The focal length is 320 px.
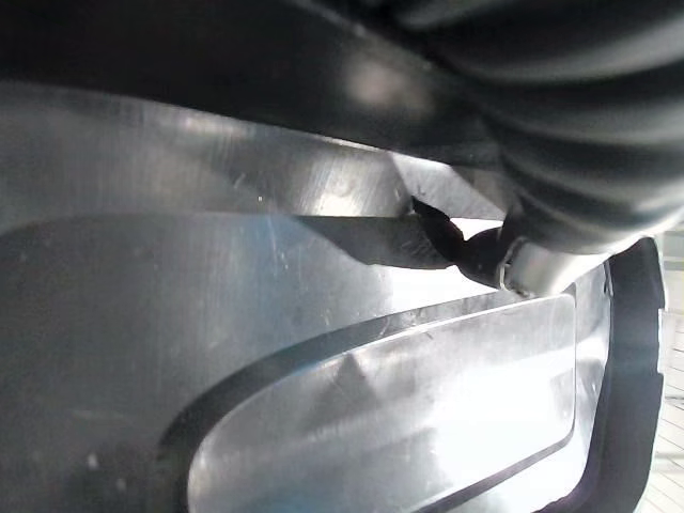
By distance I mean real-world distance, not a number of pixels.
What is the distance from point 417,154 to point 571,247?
0.05 meters

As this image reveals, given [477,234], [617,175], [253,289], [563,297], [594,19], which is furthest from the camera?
[563,297]

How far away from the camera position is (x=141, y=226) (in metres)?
0.08

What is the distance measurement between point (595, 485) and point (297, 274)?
0.23 metres

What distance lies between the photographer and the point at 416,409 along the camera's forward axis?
0.12 metres

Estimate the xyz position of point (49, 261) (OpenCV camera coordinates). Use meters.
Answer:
(-0.065, -0.001, 0.068)

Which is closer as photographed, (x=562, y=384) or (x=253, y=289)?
(x=253, y=289)

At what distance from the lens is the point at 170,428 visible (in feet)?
0.27

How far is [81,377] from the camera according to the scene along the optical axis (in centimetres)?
7.3

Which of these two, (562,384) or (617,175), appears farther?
(562,384)

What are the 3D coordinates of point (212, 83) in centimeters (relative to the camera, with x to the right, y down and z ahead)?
(-3.0, -3.8, 6.8)

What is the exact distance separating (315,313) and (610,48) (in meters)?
0.08

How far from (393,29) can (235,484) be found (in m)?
0.11

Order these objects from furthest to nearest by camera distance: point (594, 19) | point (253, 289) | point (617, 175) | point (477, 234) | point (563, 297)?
point (563, 297) > point (477, 234) > point (253, 289) > point (617, 175) > point (594, 19)

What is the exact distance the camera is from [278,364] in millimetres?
94

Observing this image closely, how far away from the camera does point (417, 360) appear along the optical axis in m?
0.12

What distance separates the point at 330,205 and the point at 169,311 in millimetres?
51

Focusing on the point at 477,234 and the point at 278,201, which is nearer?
the point at 278,201

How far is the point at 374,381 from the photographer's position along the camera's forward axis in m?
0.11

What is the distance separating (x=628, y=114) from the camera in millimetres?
52

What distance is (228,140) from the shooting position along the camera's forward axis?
0.08m

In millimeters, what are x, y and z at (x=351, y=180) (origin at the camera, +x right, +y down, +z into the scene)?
(-1, -26, 98)
